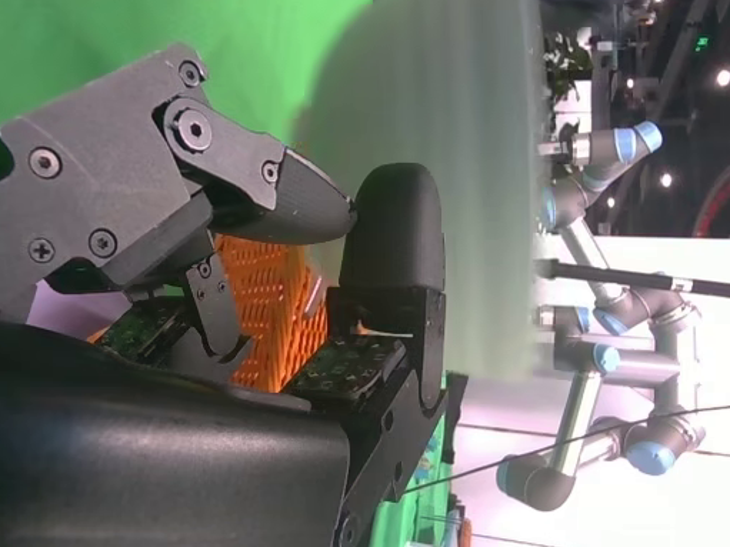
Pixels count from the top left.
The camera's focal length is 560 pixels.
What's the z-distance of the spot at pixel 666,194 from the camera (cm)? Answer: Looks like 544.3 cm.
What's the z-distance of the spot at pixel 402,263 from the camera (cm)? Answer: Looks like 16.0 cm.
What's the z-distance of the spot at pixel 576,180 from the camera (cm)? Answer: Looks like 158.9 cm.
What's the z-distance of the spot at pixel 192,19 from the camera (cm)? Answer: Looks like 37.9 cm.
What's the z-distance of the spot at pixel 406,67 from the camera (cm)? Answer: Looks like 20.4 cm.
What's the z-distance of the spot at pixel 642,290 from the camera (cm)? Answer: Looks like 169.9 cm.
